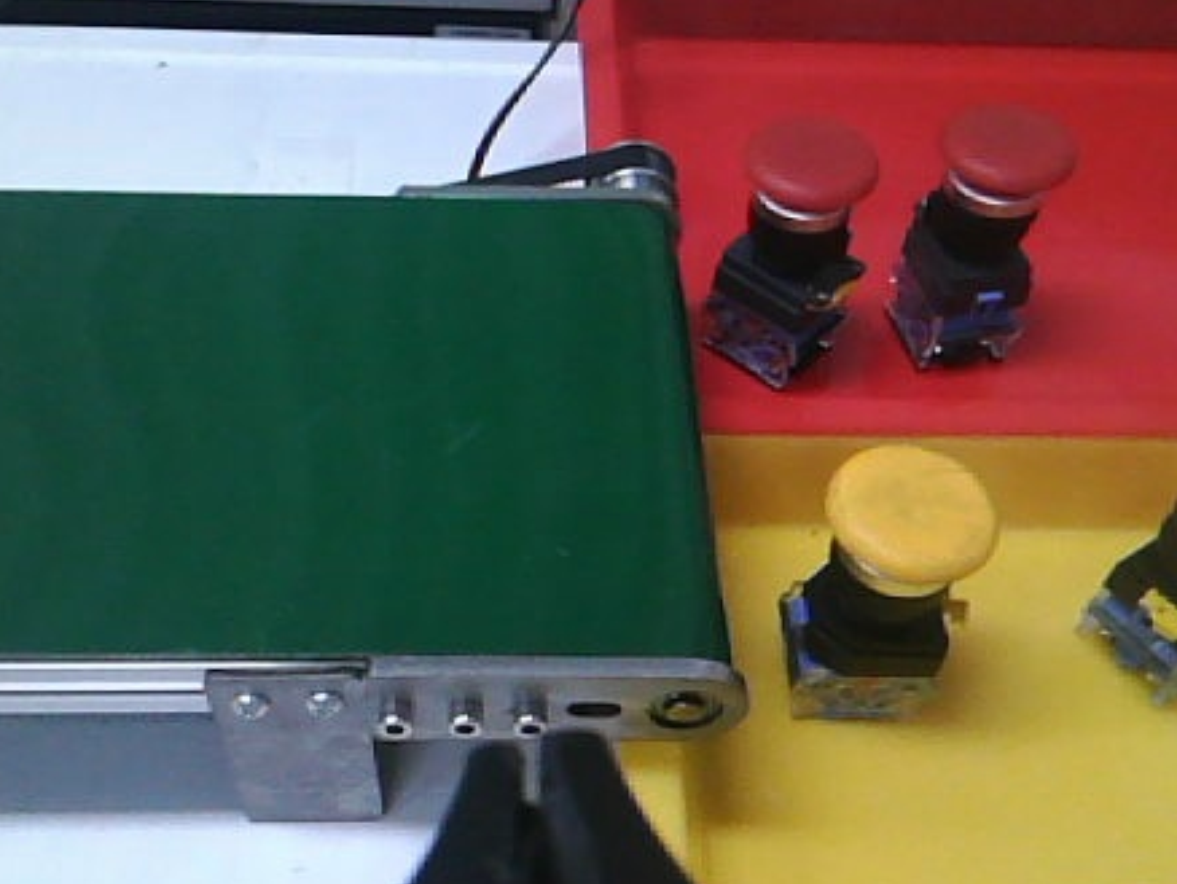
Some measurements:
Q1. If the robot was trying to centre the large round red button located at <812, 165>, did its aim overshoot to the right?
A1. No

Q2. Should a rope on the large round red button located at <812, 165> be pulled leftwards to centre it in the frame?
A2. Yes

